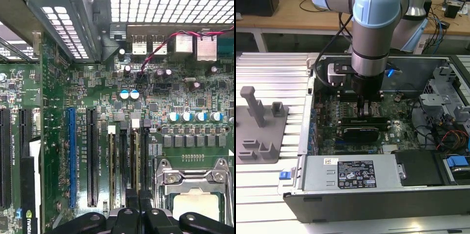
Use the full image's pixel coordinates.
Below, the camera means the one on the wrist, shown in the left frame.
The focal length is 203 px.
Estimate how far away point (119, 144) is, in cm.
18.9
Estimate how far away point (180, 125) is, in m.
0.192
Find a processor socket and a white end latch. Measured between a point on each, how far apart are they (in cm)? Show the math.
Processor socket: pixel (194, 196), depth ≈ 18.7 cm
White end latch: pixel (135, 123), depth ≈ 17.3 cm
Offset in the image plane ≈ 8.8 cm
Depth offset = 18.7 − 17.3 = 1.4 cm
Straight-line distance = √(offset in the image plane² + depth offset²) = √(8.8² + 1.4²) = 8.9 cm
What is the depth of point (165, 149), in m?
0.193
